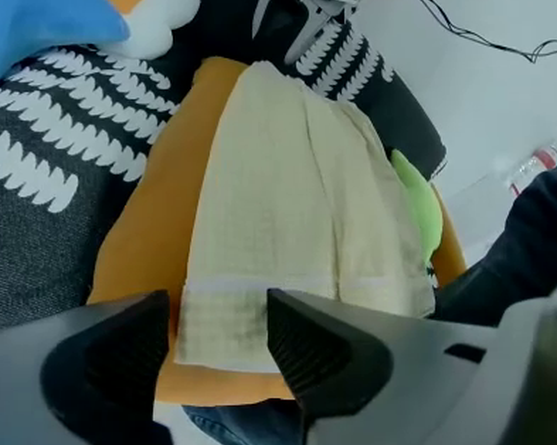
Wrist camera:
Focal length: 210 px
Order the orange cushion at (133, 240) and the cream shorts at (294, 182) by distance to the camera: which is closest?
the orange cushion
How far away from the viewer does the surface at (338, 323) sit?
6.8 centimeters
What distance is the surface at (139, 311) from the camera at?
6.7 centimeters
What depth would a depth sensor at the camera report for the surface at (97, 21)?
13.8 centimeters
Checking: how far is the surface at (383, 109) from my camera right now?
55.4 centimeters
